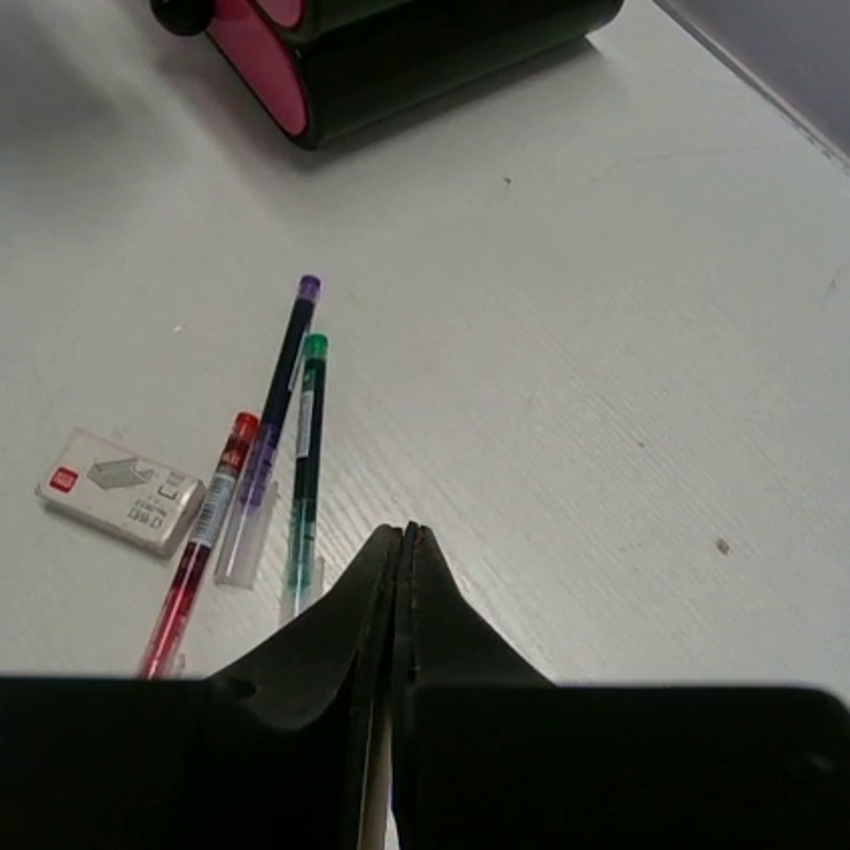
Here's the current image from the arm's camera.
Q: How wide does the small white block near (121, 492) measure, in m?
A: My estimate is 0.031 m.
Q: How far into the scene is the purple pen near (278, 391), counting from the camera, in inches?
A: Estimated at 13.1 in.
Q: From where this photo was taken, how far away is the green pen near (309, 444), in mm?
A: The depth is 323 mm.
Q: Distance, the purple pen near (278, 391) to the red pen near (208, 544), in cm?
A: I get 7.2 cm.
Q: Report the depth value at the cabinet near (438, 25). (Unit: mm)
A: It's 367 mm away.
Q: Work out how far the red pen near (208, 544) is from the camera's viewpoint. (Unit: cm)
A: That's 30.2 cm.
